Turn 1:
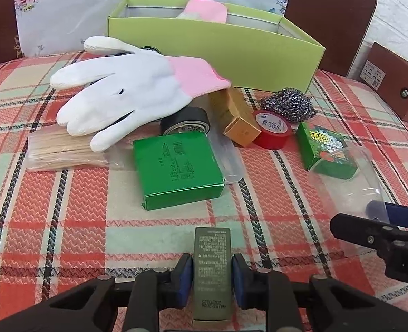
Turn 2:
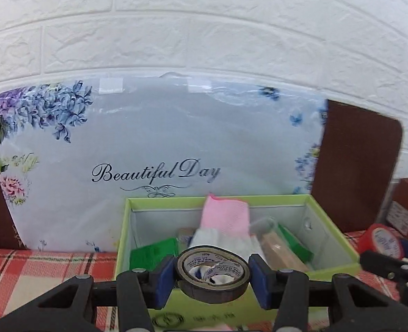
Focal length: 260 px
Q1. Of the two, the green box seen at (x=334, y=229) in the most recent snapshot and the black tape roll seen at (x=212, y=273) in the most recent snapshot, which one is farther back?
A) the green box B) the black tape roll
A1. A) the green box

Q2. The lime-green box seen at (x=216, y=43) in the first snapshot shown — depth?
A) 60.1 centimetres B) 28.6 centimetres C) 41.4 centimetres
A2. B) 28.6 centimetres

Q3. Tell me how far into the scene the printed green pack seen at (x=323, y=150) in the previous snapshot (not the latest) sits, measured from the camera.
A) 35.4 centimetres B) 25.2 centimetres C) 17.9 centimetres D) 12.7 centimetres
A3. B) 25.2 centimetres

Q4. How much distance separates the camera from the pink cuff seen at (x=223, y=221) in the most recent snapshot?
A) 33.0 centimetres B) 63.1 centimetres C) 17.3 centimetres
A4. A) 33.0 centimetres

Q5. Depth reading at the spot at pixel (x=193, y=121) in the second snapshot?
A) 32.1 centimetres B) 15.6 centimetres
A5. A) 32.1 centimetres

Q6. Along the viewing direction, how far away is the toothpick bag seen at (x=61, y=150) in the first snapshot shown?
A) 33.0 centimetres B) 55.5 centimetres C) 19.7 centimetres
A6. C) 19.7 centimetres

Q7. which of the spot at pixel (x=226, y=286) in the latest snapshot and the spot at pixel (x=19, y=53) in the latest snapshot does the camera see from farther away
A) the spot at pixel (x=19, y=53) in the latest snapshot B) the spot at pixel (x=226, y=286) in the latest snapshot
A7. A) the spot at pixel (x=19, y=53) in the latest snapshot

